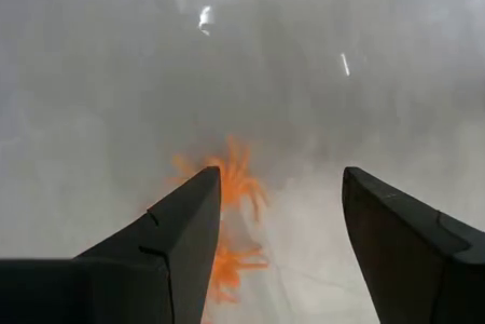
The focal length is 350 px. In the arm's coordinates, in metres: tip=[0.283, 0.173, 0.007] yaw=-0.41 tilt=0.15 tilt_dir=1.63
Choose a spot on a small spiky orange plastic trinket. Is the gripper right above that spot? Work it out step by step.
Small spiky orange plastic trinket: pixel (229, 194)
Going straight down, the gripper lands at: (289, 173)
Offset right in the image ≈ -0.021 m
Offset up in the image ≈ -0.009 m
Image right, in the arm's axes = (cos(yaw), sin(yaw)) = (cos(-0.41), sin(-0.41)) = (0.917, -0.399)
Image up, in the arm's axes = (-sin(yaw), cos(yaw)) = (0.399, 0.917)
Move = offset right * image right + offset up * image up = -0.021 * (0.917, -0.399) + (-0.009) * (0.399, 0.917) = (-0.023, 0.000) m
Target = tip + move = (0.283, 0.173) + (-0.023, 0.000) = (0.260, 0.173) m
Length of the move = sqrt((-0.023)^2 + 0.000^2) = 0.023 m
Lined up (within 0.02 m)? 0.023 >= 0.02, so no
